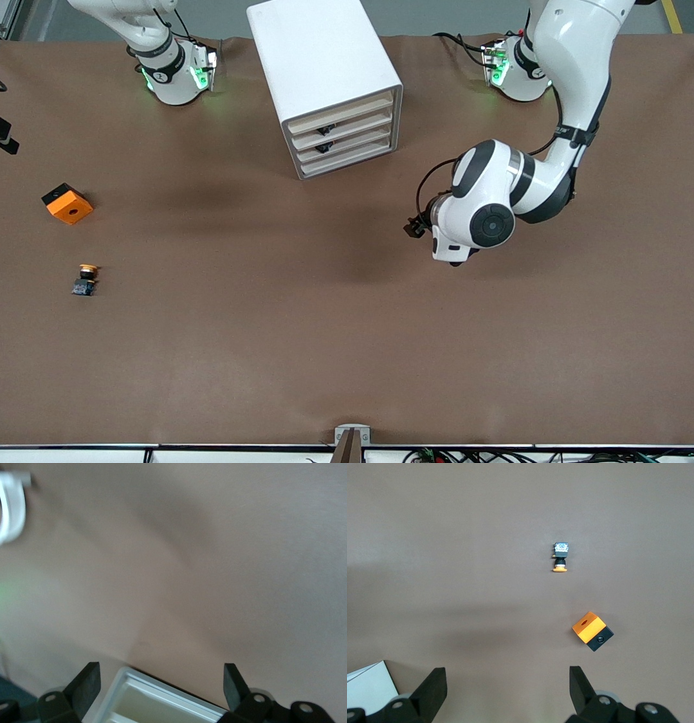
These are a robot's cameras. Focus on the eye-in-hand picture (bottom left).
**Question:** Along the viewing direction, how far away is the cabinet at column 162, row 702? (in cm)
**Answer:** 39.7 cm

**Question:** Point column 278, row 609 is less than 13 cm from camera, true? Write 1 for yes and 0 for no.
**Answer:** 0

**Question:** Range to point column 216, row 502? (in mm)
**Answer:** 203 mm

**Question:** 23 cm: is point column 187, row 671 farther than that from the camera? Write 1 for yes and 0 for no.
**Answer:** 1

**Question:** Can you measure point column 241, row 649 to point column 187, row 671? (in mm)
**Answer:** 111 mm

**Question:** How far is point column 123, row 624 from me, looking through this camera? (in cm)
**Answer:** 33.8 cm

